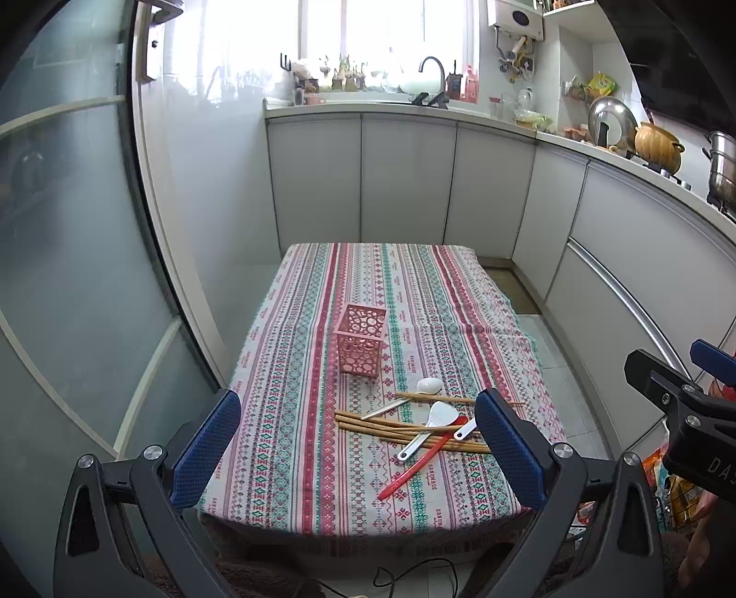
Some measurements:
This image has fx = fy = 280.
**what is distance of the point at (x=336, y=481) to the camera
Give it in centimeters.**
about 33.9 cm

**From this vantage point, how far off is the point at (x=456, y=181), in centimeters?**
about 111.7 cm

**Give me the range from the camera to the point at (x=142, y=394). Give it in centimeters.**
about 29.0 cm

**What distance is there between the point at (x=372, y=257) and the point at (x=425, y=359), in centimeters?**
about 39.9 cm

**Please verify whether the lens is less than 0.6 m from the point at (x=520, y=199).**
no

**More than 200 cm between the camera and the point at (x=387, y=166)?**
no

